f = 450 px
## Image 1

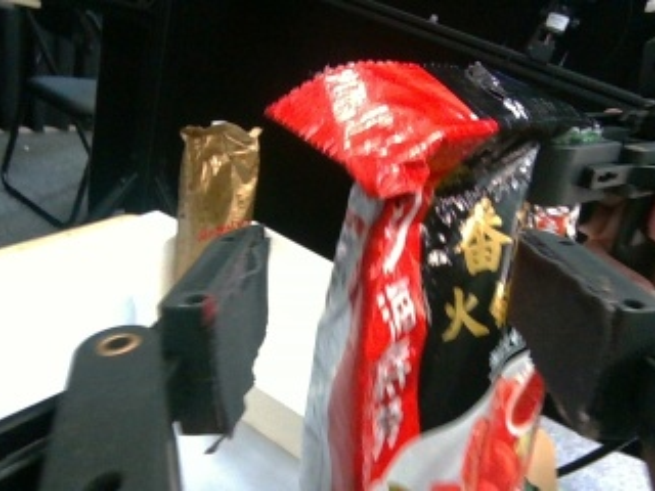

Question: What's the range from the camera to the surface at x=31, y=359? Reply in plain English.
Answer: About 342 millimeters.

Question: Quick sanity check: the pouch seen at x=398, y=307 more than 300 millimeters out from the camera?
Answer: no

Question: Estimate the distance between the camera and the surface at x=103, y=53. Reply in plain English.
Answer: It's roughly 1252 millimeters from the lens.

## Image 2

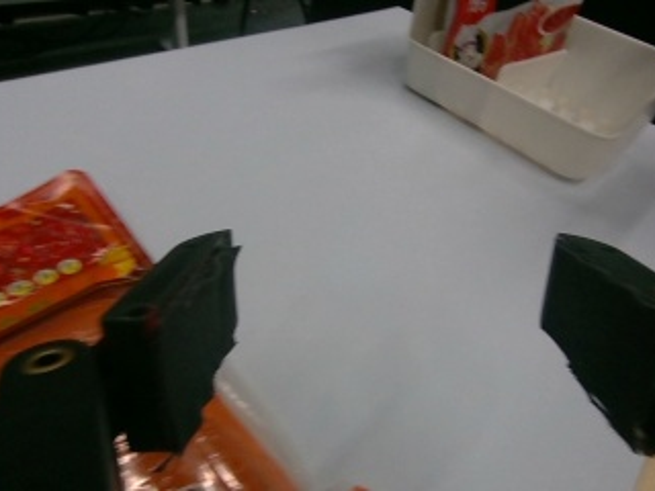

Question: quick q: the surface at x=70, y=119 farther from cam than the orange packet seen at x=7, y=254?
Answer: yes

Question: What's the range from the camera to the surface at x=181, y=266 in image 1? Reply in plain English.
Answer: Estimated at 379 millimeters.

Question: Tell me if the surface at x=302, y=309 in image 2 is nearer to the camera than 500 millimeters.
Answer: yes

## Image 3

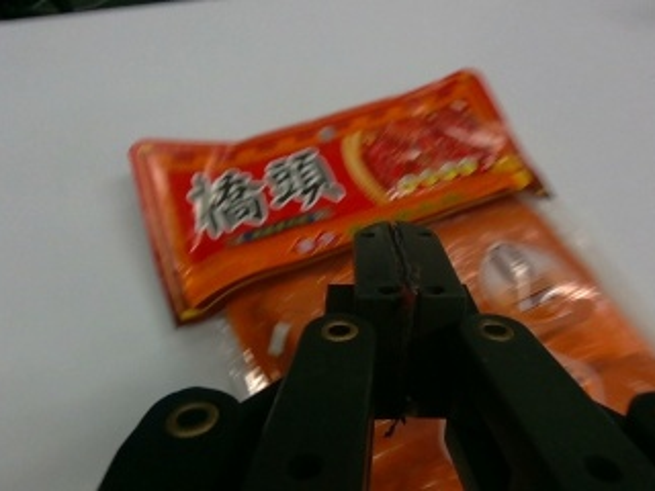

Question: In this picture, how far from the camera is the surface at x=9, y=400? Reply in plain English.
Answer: I'd estimate 154 millimeters.

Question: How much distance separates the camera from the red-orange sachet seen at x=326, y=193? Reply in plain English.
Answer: Around 206 millimeters.

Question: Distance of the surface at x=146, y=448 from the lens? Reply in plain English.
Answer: It's 52 millimeters away.

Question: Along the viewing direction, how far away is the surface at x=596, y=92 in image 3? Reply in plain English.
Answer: Around 287 millimeters.

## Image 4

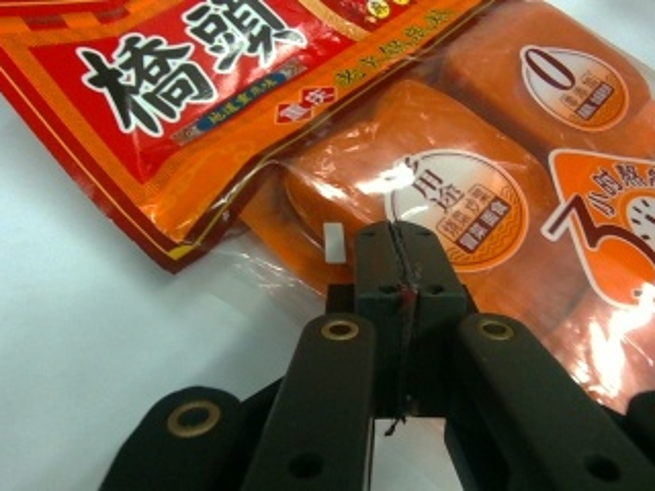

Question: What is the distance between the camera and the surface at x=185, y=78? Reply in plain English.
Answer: Maybe 134 millimeters.

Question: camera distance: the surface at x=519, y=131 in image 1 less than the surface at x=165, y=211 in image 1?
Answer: yes

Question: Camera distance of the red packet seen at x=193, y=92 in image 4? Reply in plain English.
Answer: It's roughly 133 millimeters from the lens.

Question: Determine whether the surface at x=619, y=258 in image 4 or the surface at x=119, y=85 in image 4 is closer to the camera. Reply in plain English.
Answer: The surface at x=619, y=258 in image 4, by the look of it.

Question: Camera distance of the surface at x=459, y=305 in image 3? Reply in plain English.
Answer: It's 74 millimeters away.

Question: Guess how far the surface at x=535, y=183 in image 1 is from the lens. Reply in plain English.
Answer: That's 169 millimeters.

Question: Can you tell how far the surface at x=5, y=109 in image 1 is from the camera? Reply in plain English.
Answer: It's about 2066 millimeters away.

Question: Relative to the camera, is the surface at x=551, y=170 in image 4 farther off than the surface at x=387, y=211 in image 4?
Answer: yes

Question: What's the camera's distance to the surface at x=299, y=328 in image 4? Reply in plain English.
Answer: It's roughly 115 millimeters from the lens.

